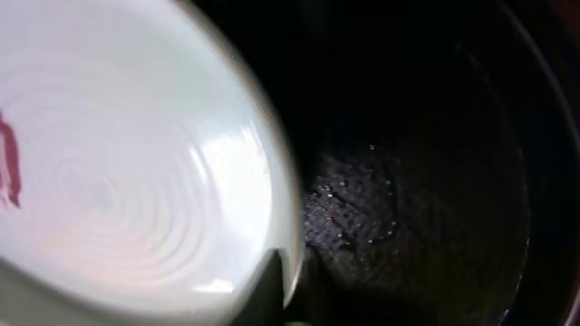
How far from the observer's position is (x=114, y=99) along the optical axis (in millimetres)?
112

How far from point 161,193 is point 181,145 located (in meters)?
0.02

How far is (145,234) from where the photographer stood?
5.22 inches

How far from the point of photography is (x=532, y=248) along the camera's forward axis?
0.424 feet

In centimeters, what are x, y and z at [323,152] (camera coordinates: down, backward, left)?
(-0.4, -11.8, -1.5)

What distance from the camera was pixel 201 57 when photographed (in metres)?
0.10

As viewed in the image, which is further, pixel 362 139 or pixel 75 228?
pixel 75 228

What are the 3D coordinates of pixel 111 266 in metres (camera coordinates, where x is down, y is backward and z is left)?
(0.051, -0.141, 0.085)

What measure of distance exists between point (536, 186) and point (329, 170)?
3.27 inches

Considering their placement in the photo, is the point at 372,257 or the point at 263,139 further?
the point at 372,257

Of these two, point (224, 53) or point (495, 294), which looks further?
point (495, 294)

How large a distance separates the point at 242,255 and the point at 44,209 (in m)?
0.09

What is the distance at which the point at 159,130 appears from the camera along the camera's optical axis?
115 millimetres

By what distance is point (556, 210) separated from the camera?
0.394 ft

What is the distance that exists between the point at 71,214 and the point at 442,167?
0.530 ft

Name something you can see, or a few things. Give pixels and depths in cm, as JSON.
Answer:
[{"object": "dark tray floor", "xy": [408, 182], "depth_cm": 12.0}]

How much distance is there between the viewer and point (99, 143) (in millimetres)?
119

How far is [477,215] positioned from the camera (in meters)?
0.12
